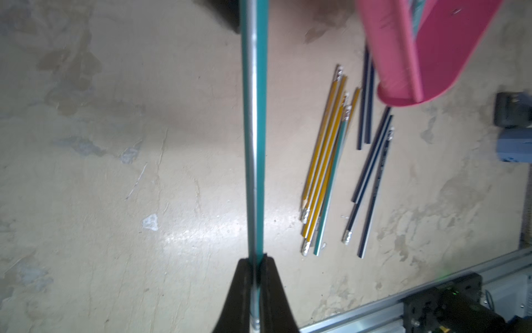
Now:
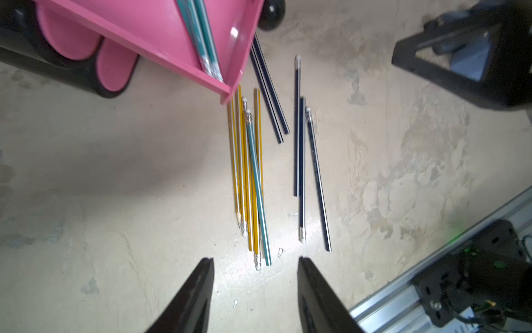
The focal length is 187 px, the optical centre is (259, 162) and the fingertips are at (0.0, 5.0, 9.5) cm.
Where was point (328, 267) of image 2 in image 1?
[353, 270]
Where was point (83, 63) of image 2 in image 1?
out of view
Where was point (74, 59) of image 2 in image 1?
out of view
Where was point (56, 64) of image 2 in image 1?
out of view
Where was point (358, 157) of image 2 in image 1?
[409, 188]
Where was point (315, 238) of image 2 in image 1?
[353, 243]
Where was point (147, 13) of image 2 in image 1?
out of view
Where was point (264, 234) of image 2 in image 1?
[322, 226]
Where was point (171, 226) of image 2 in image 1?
[244, 189]
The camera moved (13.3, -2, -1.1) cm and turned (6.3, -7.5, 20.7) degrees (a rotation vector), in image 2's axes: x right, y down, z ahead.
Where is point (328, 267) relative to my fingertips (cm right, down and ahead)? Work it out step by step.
In image 1: (353, 270)
Lens distortion: small
Without the rotation = (353, 270) rotated by (-6.3, 7.5, -20.7) degrees = (436, 258)
Shift in x = 436 - 328 = 108 px
Pixels from centre = 436 - 259 = 177 px
Depth = (focal length × move right - pixels from centre × move ahead) / shift = (187 × 13.3 - 177 × (-1.1)) / 108 = (2487.1 - (-194.7)) / 108 = 2681.8 / 108 = 24.8 cm
Right of the camera ≈ 9.3 cm
Down from the camera ≈ 13.1 cm
Offset = (right, down, depth) - fingertips = (9.3, 13.1, 24.8) - (0.0, 5.0, 9.5) = (9.3, 8.1, 15.3) cm
Is that point where the fingertips would close? no
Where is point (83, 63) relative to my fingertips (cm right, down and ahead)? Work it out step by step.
In image 1: out of view, so can't triangulate
Depth ≈ 16.4 cm
Right of the camera ≈ -15.5 cm
Down from the camera ≈ -8.2 cm
Offset = (right, down, depth) - fingertips = (-15.5, -8.2, 16.4) - (0.0, 5.0, 9.5) = (-15.5, -13.2, 6.9) cm
Is that point where the fingertips would close? no
